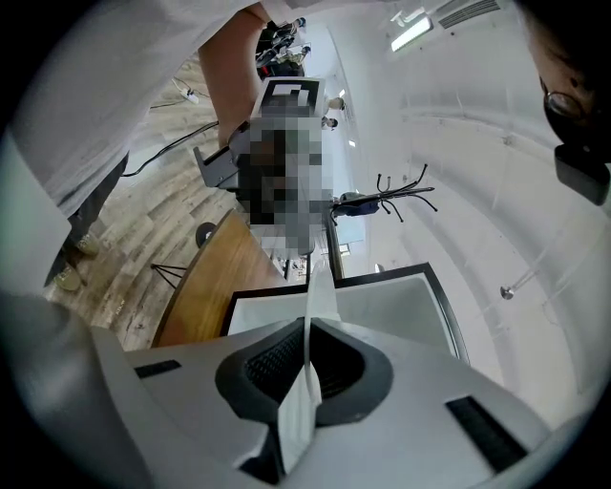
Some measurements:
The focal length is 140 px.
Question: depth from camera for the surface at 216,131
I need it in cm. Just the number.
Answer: 131.6

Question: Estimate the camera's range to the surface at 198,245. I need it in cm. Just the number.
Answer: 103.2

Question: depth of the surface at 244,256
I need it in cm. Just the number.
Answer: 46.2

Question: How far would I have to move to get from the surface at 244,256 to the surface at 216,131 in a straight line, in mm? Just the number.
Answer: 1865

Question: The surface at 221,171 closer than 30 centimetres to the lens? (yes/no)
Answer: Yes.

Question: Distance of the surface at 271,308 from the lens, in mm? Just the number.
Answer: 302

